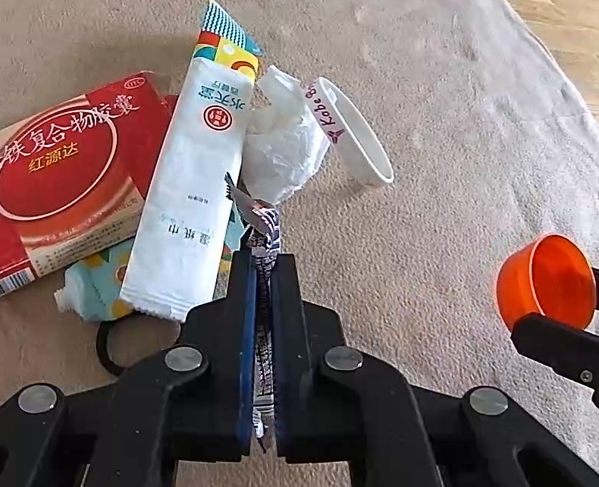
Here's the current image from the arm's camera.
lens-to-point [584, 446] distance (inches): 9
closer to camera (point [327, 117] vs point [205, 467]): point [205, 467]
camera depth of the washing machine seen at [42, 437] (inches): Not found
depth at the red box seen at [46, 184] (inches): 7
